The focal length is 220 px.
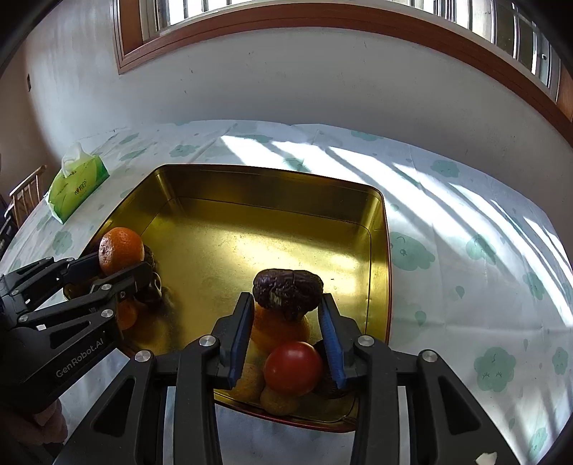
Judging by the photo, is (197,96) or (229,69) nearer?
(229,69)

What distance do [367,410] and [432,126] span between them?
560mm

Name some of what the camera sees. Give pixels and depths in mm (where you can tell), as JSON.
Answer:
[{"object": "wooden chair", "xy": [24, 193]}, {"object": "red tomato", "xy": [292, 368], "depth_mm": 89}, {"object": "dark wrinkled fruit", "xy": [287, 287], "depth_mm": 106}]

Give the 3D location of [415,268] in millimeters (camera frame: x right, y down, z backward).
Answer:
(120, 23, -177)

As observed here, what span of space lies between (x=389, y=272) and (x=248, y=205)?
16.1 centimetres

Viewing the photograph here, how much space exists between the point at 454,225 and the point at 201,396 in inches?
11.44

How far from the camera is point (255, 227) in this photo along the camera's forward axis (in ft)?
0.691

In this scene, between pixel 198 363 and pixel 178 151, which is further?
pixel 178 151

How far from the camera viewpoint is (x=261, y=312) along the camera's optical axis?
0.119m

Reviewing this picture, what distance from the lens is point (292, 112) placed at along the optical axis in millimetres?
482

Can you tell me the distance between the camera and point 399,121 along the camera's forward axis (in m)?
0.405

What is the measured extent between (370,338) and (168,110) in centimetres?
80.3

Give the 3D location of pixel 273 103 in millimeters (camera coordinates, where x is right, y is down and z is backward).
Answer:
(-29, -352, -477)

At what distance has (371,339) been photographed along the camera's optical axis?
0.246 feet

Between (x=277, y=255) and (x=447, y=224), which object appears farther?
(x=447, y=224)

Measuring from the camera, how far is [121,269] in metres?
0.129

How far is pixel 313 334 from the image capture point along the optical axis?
14.2 centimetres

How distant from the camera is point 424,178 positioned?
0.273 metres
